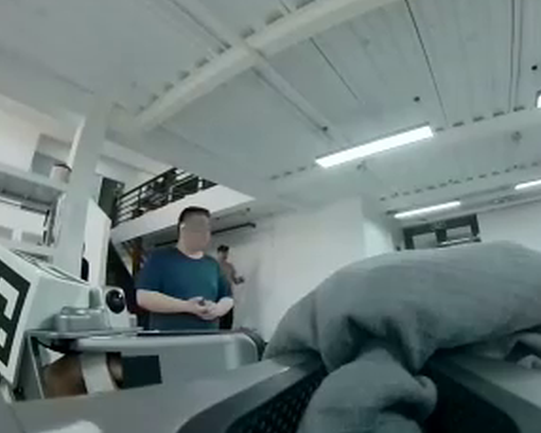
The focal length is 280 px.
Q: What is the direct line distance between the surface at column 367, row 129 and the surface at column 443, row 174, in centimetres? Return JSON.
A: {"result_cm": 201.7}
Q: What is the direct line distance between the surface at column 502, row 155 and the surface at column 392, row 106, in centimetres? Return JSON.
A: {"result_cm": 233.0}
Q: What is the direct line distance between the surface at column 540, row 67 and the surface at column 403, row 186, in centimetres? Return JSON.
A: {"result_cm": 309.3}
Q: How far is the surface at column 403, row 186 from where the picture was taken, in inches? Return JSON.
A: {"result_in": 179.3}
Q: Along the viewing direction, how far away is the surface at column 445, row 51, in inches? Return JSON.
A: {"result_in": 69.9}
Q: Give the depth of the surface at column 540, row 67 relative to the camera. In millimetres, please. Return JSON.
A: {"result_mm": 1588}
